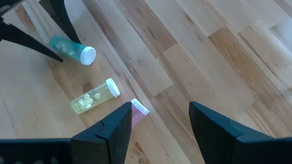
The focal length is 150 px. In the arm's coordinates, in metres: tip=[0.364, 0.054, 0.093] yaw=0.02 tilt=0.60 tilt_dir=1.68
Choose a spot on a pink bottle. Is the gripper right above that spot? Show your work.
Pink bottle: pixel (138, 113)
Going straight down, the gripper lands at: (160, 112)
Gap right in the picture: about -0.032 m
Gap up in the picture: about -0.001 m
Picture right, in the arm's axes = (cos(yaw), sin(yaw)) = (cos(0.02), sin(0.02)) = (1.000, 0.020)
Picture up, in the arm's axes = (-sin(yaw), cos(yaw)) = (-0.020, 1.000)
Move = gap right * picture right + gap up * picture up = -0.032 * (1.000, 0.020) + (-0.001) * (-0.020, 1.000) = (-0.032, -0.002) m
Target = tip + move = (0.364, 0.054) + (-0.032, -0.002) = (0.332, 0.052) m
Distance to move = sqrt((-0.032)^2 + (-0.002)^2) = 0.032 m
Lined up (within 0.02 m)? 0.032 >= 0.02, so no
